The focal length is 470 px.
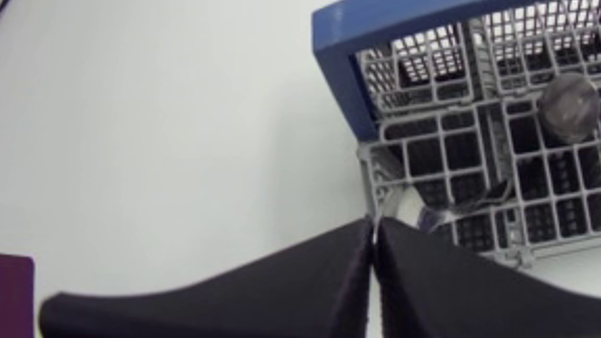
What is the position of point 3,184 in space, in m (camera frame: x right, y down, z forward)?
(-0.397, 0.034, 0.541)

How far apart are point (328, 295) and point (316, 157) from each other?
12.23 inches

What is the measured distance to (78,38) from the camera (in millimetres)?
546

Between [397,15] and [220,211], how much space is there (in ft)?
0.953

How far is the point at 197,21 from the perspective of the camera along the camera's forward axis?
1.515 ft

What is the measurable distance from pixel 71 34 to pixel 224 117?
0.302 meters

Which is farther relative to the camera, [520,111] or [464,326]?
[520,111]

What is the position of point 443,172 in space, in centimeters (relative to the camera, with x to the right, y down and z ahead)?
(6.2, 0.2, 20.1)

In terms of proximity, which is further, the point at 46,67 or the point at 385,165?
the point at 46,67

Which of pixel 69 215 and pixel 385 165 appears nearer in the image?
pixel 385 165

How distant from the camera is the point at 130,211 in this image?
17.08 inches

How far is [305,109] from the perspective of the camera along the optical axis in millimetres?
384

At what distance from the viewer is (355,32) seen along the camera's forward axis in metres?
0.137

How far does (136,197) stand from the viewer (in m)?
0.434

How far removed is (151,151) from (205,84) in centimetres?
8.3

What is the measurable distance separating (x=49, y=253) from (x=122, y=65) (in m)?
0.224

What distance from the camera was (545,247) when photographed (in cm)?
17.8

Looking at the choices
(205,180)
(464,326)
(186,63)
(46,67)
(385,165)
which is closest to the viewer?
(464,326)

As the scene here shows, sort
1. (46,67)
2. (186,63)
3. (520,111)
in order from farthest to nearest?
(46,67)
(186,63)
(520,111)

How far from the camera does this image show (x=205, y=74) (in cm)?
43.8

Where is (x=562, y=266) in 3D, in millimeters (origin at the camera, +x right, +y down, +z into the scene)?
(170, 70, 277)

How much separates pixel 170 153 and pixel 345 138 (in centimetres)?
17.1

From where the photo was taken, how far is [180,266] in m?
0.396
